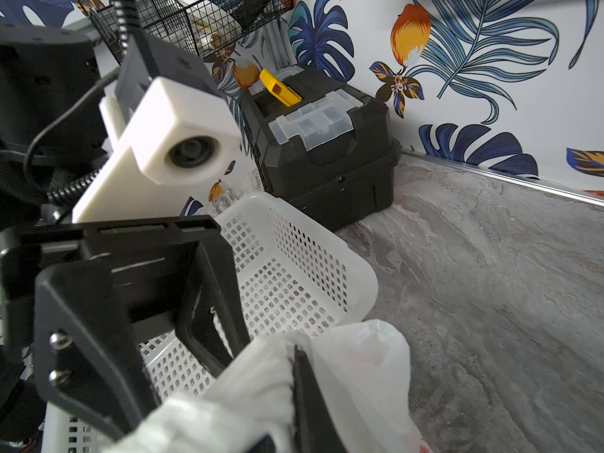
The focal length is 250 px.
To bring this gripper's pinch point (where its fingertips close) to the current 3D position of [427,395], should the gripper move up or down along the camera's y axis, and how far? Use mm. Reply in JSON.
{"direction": "down", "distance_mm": 116}

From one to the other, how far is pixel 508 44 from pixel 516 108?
88mm

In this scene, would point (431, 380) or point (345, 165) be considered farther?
point (345, 165)

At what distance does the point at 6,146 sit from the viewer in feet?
0.462

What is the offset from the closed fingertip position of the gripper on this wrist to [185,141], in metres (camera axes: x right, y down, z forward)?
(-0.038, -0.078, -0.005)

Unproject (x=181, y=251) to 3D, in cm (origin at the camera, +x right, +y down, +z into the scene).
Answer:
(-6.6, 1.3, 13.4)

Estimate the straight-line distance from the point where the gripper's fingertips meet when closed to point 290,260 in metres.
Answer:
0.326

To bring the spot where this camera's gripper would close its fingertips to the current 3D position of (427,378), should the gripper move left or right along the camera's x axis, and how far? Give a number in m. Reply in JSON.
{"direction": "right", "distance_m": 0.140}

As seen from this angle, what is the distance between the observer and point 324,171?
370 millimetres

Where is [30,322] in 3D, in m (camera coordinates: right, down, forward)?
(-0.118, 0.039, 0.104)

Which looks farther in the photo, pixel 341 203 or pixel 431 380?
pixel 341 203

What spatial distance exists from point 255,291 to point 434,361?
259mm

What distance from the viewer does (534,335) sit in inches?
11.29

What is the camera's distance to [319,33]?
58.7 centimetres

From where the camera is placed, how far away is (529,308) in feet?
0.999

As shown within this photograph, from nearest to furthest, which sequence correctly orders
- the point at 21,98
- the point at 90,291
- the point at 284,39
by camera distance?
the point at 90,291, the point at 21,98, the point at 284,39

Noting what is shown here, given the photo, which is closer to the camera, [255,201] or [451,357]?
[451,357]

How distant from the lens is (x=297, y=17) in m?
0.604

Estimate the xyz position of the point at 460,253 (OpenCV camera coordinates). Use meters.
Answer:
(0.223, 0.036, 0.373)

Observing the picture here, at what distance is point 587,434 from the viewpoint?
0.232m

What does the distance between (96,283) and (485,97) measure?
540mm

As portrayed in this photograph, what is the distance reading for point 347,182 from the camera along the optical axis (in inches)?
15.30

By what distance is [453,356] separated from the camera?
0.960ft

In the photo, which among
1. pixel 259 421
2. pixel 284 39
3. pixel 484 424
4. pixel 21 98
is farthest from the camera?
pixel 284 39

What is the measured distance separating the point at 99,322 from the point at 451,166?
58.4cm

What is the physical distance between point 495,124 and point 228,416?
0.540 m

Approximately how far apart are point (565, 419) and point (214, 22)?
0.673m
